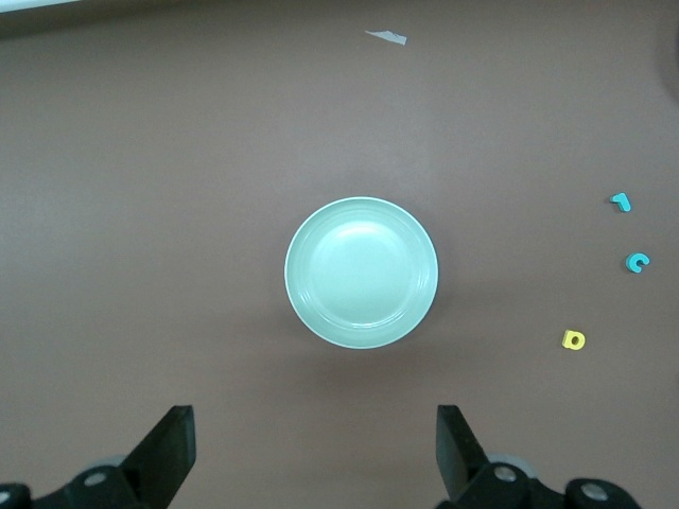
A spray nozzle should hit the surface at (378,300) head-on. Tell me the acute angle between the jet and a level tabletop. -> 89 degrees
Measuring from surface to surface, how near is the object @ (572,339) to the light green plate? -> 185 millimetres
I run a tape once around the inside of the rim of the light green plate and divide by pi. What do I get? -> 182 millimetres
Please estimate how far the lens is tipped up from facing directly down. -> 6 degrees
